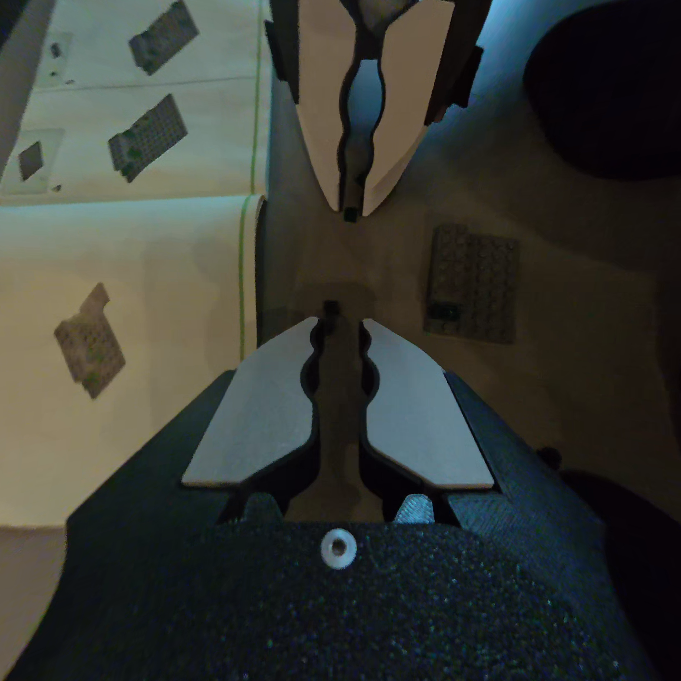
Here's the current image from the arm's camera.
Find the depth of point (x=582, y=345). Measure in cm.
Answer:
16.5
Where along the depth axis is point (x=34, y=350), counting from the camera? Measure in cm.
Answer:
16.5
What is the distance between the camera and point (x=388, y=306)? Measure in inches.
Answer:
6.9
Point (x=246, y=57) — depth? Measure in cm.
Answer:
22.2
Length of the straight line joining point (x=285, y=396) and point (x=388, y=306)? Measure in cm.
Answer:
10.8
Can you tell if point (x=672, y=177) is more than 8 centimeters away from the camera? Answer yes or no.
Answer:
Yes.
